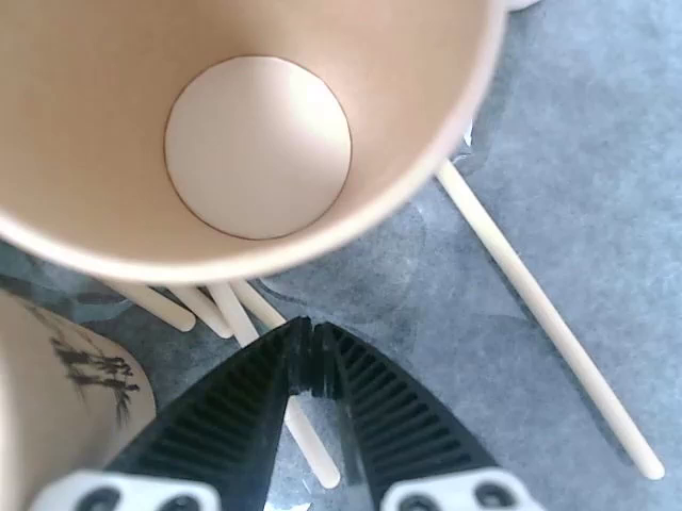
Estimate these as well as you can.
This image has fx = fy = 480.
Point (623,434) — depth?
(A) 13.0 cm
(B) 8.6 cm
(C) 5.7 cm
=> (A) 13.0 cm
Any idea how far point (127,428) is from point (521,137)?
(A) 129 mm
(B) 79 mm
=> (A) 129 mm
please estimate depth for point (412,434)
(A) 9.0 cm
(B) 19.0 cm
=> (A) 9.0 cm
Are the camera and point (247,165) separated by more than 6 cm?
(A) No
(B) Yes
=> (B) Yes
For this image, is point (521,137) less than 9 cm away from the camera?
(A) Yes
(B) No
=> (B) No
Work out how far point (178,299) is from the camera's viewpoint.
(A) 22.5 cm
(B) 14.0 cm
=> (B) 14.0 cm
